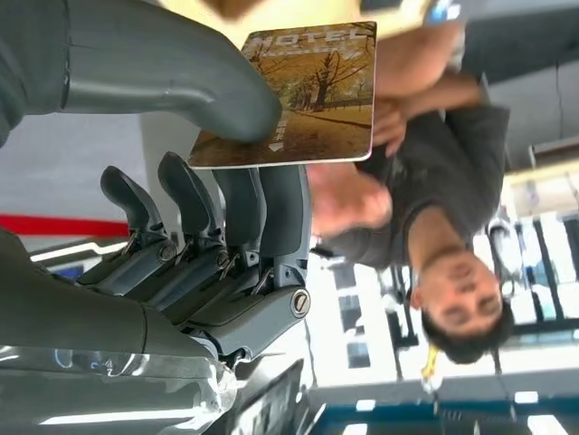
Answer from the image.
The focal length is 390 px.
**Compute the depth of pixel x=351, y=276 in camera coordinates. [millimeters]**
2784 mm

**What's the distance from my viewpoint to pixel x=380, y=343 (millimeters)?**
2725 mm

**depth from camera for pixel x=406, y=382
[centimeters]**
265.7 cm

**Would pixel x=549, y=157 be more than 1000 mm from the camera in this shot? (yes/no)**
yes

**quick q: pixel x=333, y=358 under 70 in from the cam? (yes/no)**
no

